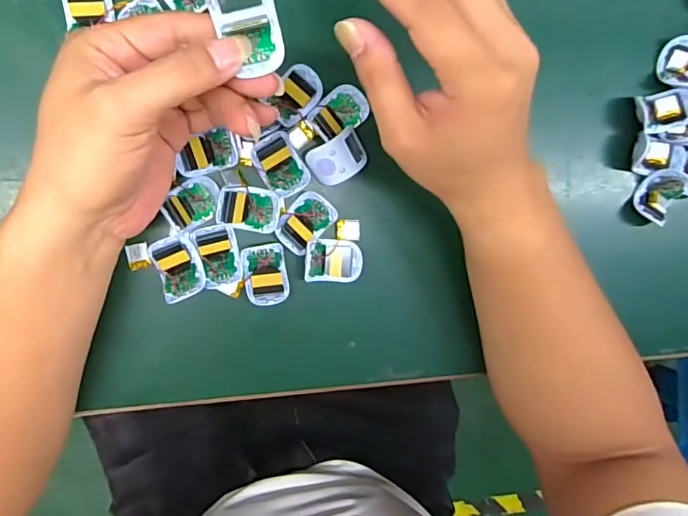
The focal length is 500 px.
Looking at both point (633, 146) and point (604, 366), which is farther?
point (633, 146)

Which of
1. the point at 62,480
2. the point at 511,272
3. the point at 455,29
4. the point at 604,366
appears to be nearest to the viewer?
the point at 455,29

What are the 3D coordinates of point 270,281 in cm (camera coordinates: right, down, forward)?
(-5.3, 1.6, 34.6)

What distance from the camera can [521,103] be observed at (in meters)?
0.251

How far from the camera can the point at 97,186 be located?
8.29 inches

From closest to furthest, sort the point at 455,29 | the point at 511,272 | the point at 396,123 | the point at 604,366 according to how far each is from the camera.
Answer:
the point at 455,29 < the point at 396,123 < the point at 511,272 < the point at 604,366

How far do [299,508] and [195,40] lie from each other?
0.364 meters

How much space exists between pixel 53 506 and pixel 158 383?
3.182ft

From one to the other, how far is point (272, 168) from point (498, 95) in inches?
6.43

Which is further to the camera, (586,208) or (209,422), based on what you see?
(209,422)

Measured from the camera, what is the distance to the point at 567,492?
373 millimetres

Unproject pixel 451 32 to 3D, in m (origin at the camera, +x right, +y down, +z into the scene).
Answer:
(0.048, -0.102, 0.222)

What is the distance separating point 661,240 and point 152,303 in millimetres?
408

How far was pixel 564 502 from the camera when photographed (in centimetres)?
37.4

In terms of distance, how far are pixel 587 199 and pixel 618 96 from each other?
8.7 centimetres

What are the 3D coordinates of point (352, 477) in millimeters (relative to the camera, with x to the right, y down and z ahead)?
(5, 197, 468)

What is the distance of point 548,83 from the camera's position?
1.284 feet

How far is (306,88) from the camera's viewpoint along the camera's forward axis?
332 millimetres

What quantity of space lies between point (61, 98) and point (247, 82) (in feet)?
0.274

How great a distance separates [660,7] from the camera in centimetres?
40.9

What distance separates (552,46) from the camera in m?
0.387

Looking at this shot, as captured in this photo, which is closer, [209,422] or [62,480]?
[209,422]

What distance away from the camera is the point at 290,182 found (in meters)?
0.341
